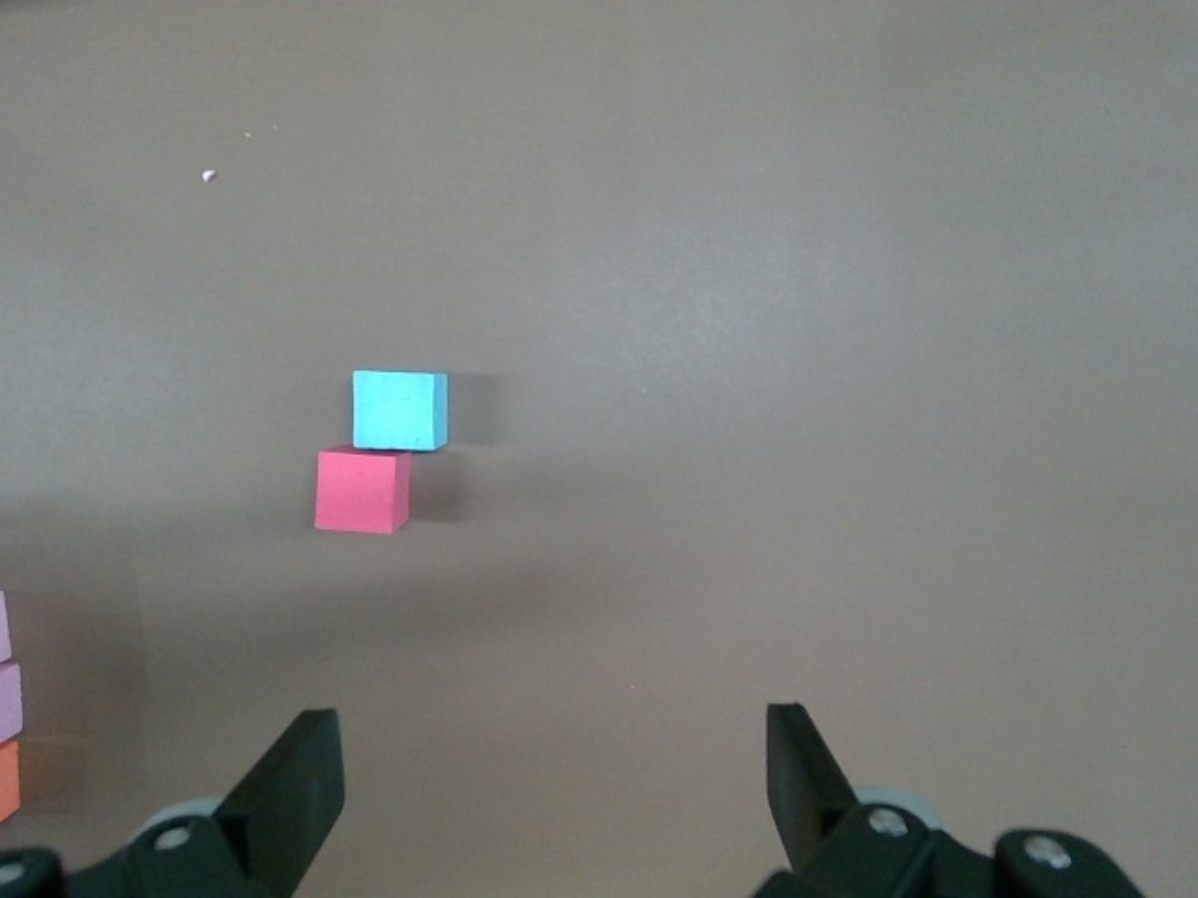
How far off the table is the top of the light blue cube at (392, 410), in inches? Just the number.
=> 2
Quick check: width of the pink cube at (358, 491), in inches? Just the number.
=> 3
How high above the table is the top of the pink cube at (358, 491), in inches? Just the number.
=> 2
